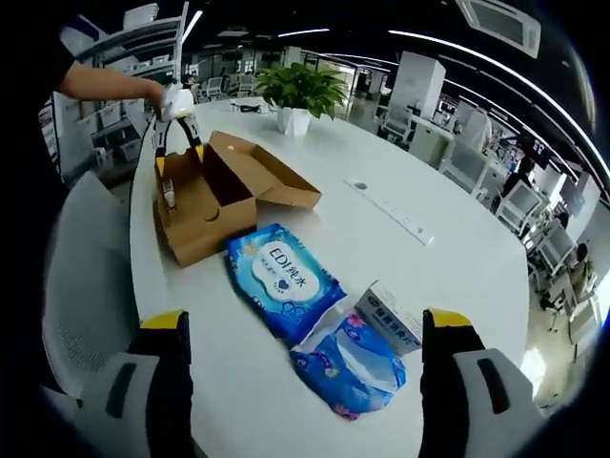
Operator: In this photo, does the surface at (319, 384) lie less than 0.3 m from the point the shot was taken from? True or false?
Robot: True.
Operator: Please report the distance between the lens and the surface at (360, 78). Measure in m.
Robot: I'd say 5.03 m.
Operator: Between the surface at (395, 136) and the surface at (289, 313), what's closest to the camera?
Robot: It looks like the surface at (289, 313) is nearer.
